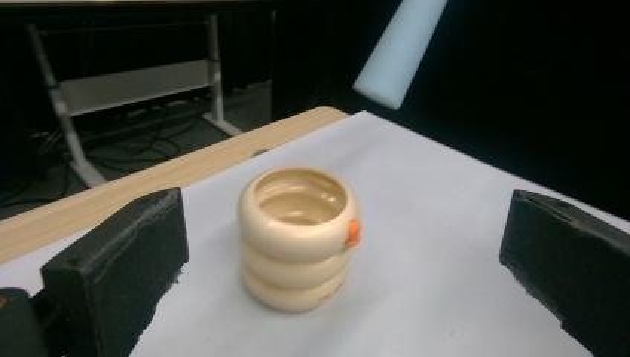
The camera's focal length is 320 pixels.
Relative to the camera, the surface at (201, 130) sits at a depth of 1.887 m.
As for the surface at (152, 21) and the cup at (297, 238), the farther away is the surface at (152, 21).
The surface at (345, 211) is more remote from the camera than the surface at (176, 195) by 0.179 m.
